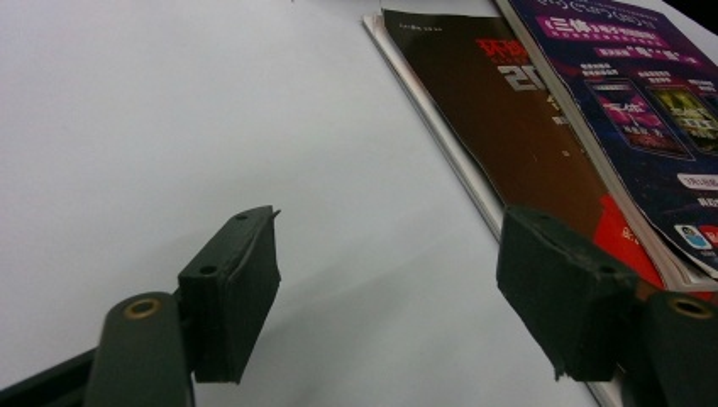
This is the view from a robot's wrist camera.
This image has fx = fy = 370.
Are the camera and the dark cover @ [525, 128] separated by more than 450 mm? Reply YES or NO.
NO
Are the camera and the surface at [490, 219] separated by more than 200 mm? Reply YES or NO.
NO
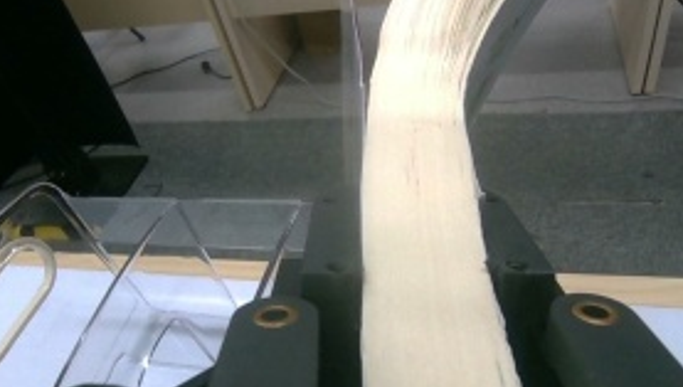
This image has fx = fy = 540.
Are the camera and the surface at [642, 186] separated by more than 800 mm? Reply YES or NO.
YES
Are the camera and the page block @ [440, 301] separated by more than 170 mm? Reply YES or NO.
NO
